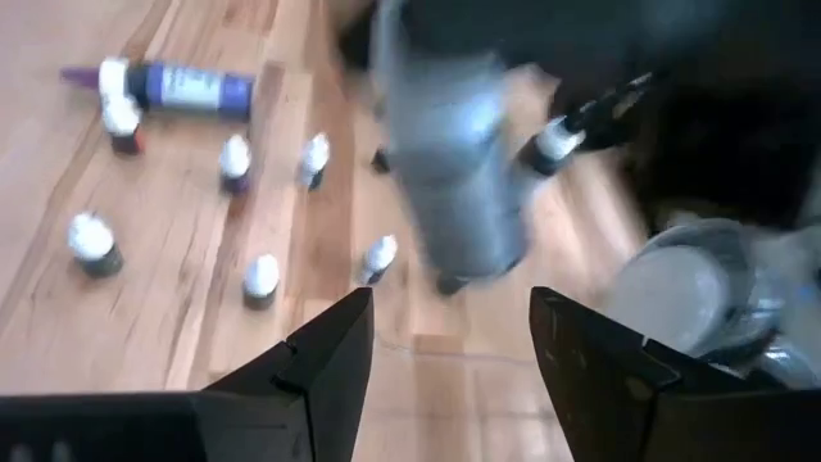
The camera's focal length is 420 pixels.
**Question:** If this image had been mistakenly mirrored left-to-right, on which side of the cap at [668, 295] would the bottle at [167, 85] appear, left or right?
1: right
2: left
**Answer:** 1

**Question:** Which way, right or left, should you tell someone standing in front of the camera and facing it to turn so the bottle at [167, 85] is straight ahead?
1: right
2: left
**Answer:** 1

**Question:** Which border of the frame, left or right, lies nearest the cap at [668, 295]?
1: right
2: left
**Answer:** 1

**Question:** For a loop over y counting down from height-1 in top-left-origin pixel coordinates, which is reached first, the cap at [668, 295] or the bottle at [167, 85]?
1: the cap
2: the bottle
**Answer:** 1

